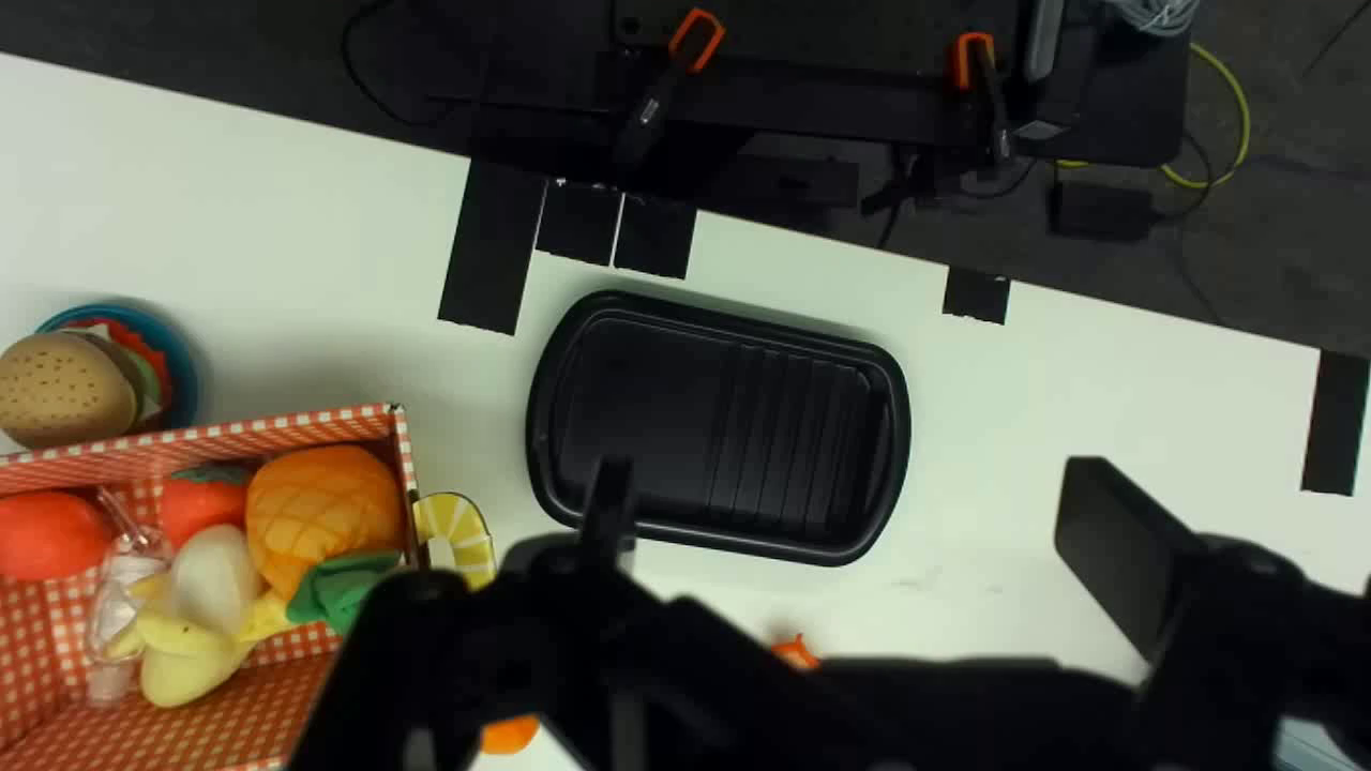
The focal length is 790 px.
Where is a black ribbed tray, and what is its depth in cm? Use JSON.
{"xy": [719, 428], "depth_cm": 52.7}
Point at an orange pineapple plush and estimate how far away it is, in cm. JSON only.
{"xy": [321, 513], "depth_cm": 40.4}
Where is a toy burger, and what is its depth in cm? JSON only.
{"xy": [70, 386], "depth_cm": 41.2}
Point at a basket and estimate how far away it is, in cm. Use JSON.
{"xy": [219, 439], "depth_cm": 39.4}
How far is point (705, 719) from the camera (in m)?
0.081
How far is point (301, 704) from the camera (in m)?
0.447
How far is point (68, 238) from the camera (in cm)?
46.8
